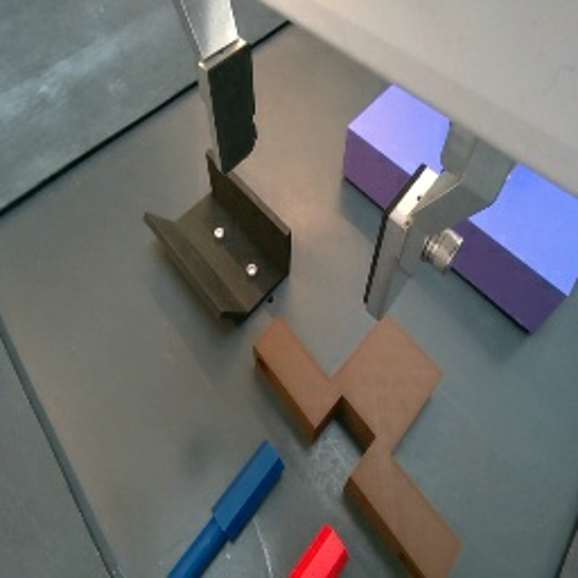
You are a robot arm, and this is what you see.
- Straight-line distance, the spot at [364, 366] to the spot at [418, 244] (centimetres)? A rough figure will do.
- Looks like 19 cm.
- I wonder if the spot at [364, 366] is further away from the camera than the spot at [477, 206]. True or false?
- True.
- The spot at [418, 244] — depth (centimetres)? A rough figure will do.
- Roughly 11 cm.
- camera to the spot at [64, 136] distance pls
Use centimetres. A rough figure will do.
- I'd estimate 41 cm.
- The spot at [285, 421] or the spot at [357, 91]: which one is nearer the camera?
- Going with the spot at [285, 421].
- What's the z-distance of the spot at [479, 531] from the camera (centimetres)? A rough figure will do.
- Somewhere near 26 cm.
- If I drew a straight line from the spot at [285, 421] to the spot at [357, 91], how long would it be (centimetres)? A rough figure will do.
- Estimated: 36 cm.
